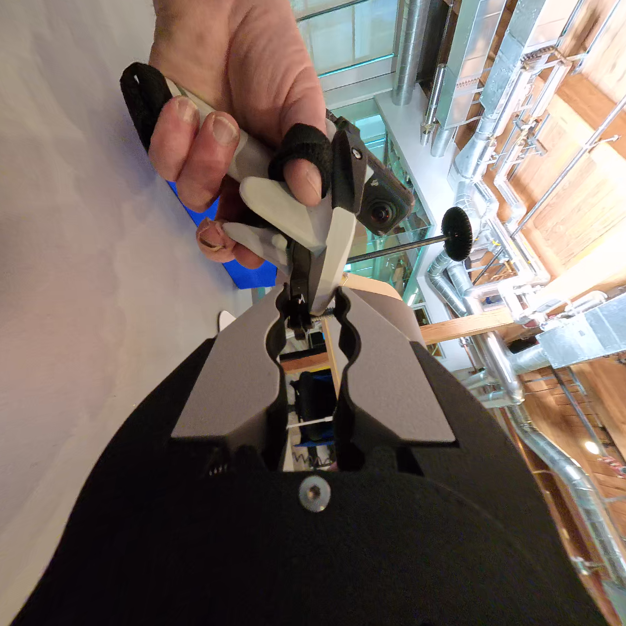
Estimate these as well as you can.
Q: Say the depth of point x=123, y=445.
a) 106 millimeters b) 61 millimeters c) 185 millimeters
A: b
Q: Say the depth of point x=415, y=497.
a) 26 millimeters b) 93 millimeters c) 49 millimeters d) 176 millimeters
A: c
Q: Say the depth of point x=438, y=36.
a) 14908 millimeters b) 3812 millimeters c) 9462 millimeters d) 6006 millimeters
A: b
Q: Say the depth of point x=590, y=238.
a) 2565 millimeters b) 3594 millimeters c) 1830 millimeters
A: a
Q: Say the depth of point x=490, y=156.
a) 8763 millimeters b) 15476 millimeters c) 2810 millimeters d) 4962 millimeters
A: c
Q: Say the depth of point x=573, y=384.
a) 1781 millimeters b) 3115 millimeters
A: b
